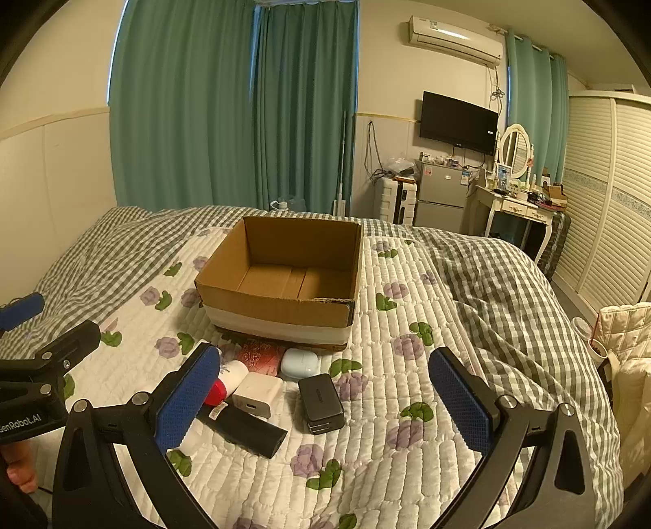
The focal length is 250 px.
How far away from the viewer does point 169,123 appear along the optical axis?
0.992 m

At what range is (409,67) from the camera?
1531mm

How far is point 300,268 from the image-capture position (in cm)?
49.3

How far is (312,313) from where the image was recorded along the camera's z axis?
0.302m

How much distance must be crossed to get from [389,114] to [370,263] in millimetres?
1929

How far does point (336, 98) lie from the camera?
1819 mm

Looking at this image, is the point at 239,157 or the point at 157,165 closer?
the point at 157,165

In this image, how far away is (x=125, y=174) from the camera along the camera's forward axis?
0.793 meters

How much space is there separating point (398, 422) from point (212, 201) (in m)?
1.690

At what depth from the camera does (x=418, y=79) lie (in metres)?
1.574

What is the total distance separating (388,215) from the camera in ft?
5.963

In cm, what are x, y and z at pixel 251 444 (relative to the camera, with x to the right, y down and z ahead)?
(-7.9, 18.4, 21.5)

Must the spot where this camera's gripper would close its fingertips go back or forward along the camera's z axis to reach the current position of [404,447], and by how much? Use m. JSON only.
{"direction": "forward", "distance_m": 0.060}

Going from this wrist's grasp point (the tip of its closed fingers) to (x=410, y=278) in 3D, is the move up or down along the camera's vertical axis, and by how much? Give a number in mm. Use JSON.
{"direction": "up", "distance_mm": 28}

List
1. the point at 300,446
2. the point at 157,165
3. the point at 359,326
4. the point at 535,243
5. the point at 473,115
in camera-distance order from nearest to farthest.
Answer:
1. the point at 300,446
2. the point at 359,326
3. the point at 157,165
4. the point at 473,115
5. the point at 535,243

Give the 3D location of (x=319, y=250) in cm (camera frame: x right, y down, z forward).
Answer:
(-1.1, -4.2, 46.3)

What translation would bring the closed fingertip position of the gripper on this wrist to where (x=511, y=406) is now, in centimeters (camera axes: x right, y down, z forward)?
(5.8, 0.6, -7.5)

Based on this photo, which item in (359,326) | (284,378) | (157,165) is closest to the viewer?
(284,378)

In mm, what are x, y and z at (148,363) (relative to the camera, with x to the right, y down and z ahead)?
(-247, 127, 270)

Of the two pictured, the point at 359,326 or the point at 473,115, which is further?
the point at 473,115

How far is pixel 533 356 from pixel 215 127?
188.9cm

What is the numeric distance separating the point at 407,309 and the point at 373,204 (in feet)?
6.015

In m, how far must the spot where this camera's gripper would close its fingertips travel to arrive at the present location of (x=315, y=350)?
0.244

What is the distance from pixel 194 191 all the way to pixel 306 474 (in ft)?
5.120

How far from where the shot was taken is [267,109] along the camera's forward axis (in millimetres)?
1917

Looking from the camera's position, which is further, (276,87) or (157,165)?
(276,87)

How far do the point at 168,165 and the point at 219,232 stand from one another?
3.048 ft
